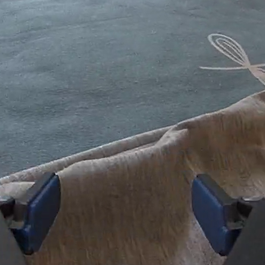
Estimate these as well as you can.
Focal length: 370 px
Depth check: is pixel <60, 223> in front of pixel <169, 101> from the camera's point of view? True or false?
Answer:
True.
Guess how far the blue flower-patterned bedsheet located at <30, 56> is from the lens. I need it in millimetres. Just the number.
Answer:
336
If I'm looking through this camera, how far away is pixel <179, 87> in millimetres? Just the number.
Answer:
297
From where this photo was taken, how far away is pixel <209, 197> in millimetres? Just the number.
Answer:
126
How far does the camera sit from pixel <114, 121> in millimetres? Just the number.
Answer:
271
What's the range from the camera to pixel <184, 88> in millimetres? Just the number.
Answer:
296
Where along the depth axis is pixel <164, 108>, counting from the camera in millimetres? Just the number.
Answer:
279
